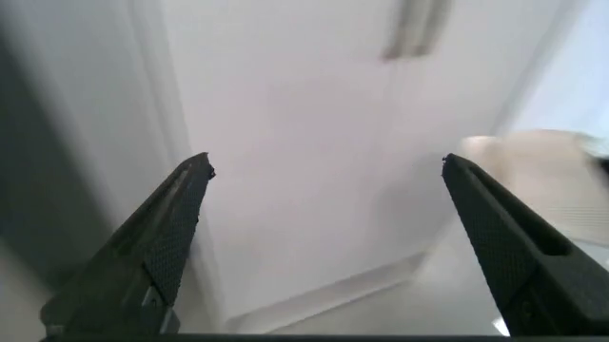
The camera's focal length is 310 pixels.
Compute the norm of the vector from the surface at (331,325) to the surface at (326,309). Report lengths in inches.
1.4
From the camera, how far is the surface at (334,312) (inches)?
29.6
Find the depth of the surface at (331,325). Report lengths in inches.
28.8
If I'm looking through this camera, how far away is the surface at (403,281) (inches)?
32.1
Can you tell how far the surface at (458,313) is from the camera (inches)?
30.4
Give me the depth of the surface at (326,309). Report lengths in inches.
29.3
